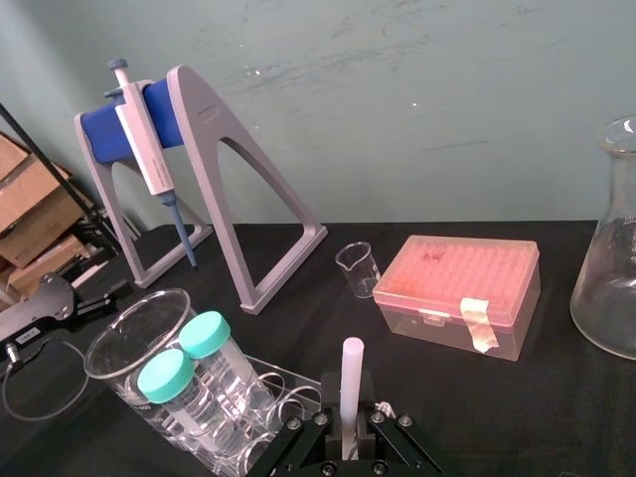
Query: Quick one: depth of the stirring rod located at (351,373)?
Result: 146 mm.
Query: What's the z-distance of the point at (584,19) from the camera?
Result: 483 mm.
Query: how far away is the stirring rod located at (351,373) from the point at (454,291)
Result: 186 mm.
Query: If I'm looking through this camera, how far away is the point at (62,355)?
Result: 580 mm.
Query: Find the distance between the point at (450,59) and the camera.
Result: 596 mm.
Query: Which is the far one, the point at (271,271) or the point at (453,425)?
Result: The point at (271,271).
Query: What's the range from the camera to the point at (454,291)?
Result: 306 mm.
